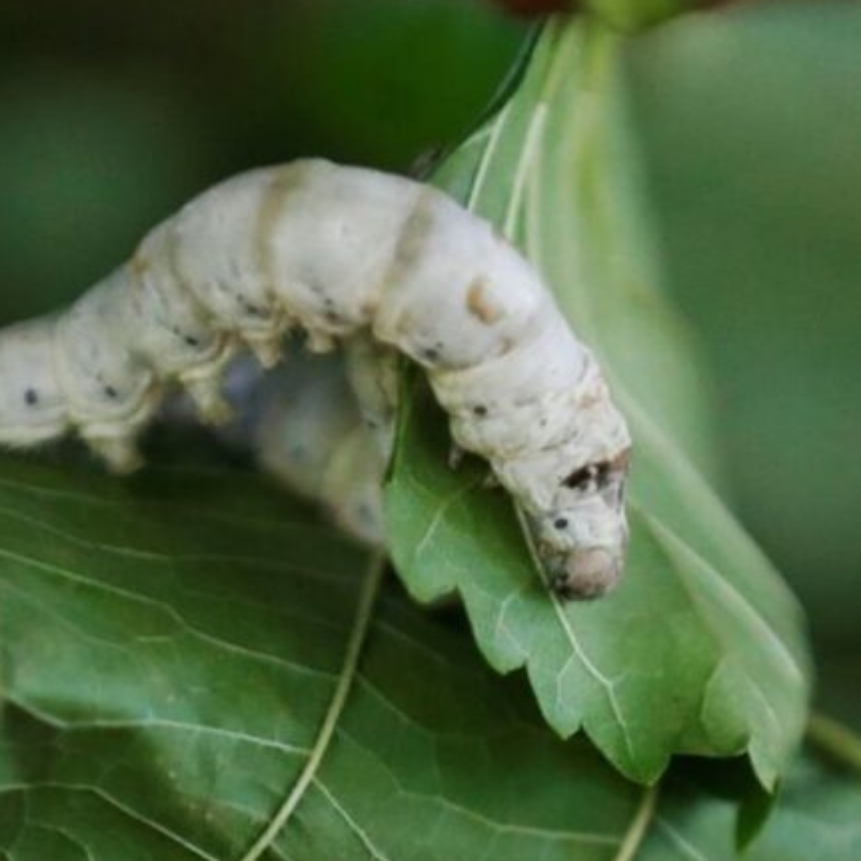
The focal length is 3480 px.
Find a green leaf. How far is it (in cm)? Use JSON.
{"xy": [688, 544], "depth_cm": 23.5}
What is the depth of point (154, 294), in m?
0.230
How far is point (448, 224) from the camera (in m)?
0.216
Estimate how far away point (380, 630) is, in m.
0.234
